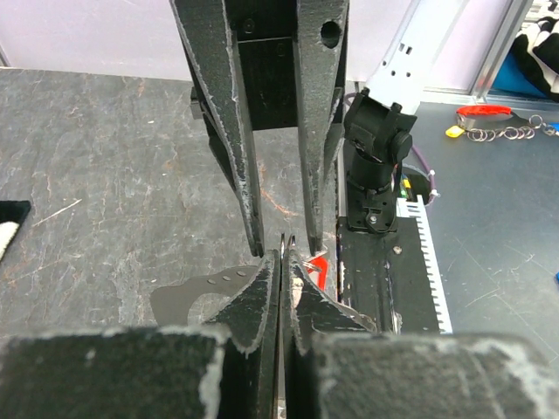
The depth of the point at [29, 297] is 0.44 m.
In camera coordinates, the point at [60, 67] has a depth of 0.81 m.
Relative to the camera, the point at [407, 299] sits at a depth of 0.45 m.
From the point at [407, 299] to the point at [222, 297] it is 0.22 m.
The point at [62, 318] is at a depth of 0.42 m.
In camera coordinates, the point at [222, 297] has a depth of 0.45 m.
